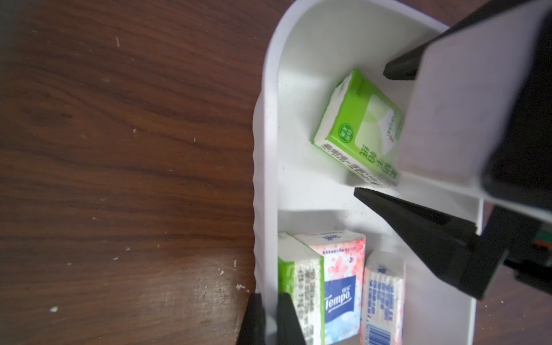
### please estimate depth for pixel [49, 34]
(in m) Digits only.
0.097

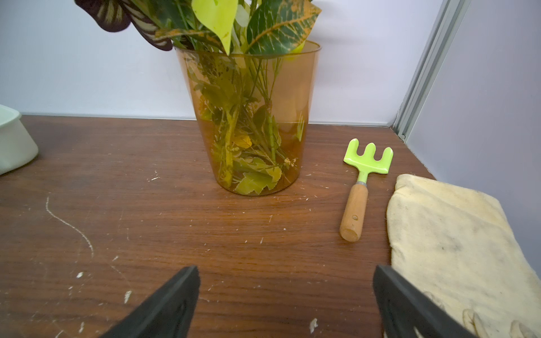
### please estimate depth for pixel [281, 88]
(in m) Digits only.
0.191

